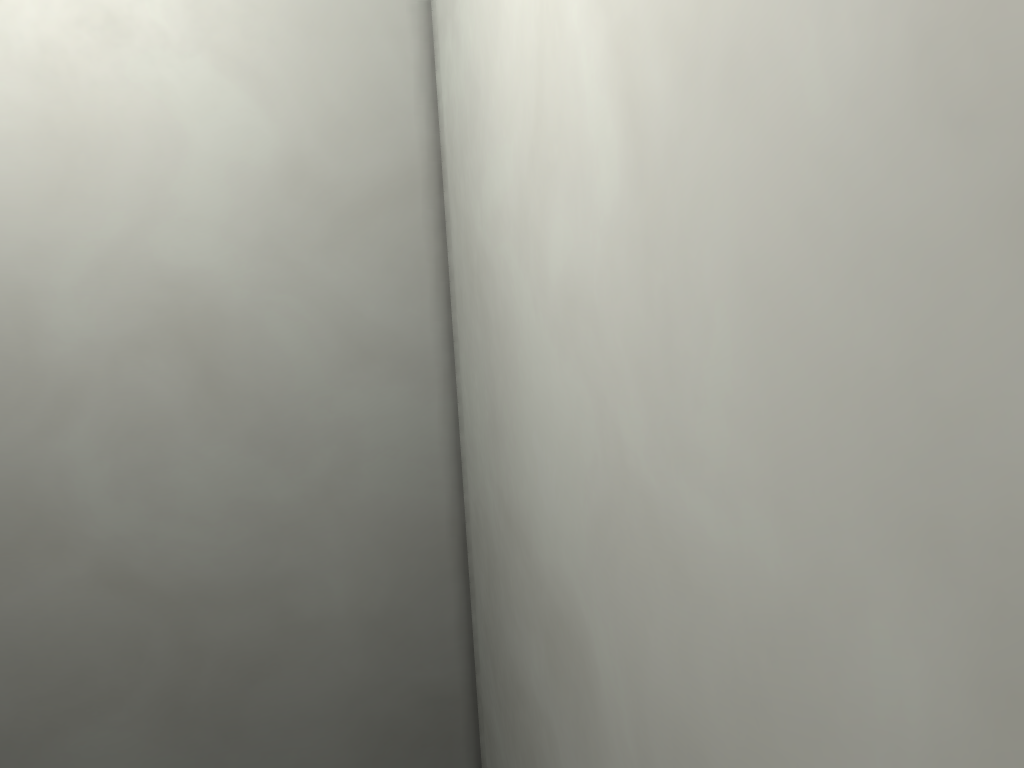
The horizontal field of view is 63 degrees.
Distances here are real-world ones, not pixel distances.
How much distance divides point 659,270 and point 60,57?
1196mm

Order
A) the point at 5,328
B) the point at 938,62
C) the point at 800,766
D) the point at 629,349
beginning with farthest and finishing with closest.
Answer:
1. the point at 5,328
2. the point at 629,349
3. the point at 800,766
4. the point at 938,62

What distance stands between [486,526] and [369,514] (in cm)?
31.9

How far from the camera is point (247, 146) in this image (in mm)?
1481

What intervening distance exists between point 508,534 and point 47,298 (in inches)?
35.87

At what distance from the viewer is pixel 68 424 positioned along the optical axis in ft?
5.118

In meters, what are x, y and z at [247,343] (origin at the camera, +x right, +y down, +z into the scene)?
(-0.501, -0.077, 1.592)

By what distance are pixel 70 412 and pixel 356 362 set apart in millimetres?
529

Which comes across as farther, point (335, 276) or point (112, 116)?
point (335, 276)

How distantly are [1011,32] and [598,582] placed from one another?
2.299 ft

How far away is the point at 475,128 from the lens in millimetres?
1246

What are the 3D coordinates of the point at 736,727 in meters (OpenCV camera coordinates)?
(0.165, 0.253, 0.618)

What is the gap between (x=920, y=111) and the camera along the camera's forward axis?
0.363 m

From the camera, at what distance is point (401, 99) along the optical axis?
1.518m

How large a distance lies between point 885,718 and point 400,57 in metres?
1.357

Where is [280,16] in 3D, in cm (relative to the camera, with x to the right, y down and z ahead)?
(-39.3, -62.4, 142.7)

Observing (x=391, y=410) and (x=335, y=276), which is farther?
(x=391, y=410)

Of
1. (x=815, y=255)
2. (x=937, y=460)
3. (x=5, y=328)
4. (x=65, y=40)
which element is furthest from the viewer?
(x=5, y=328)

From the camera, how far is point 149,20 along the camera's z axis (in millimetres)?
1382

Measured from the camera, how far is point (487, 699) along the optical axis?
6.018 ft

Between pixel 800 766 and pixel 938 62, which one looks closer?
pixel 938 62

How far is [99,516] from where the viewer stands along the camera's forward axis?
5.349 feet

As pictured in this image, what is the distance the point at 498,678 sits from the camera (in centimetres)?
165.4
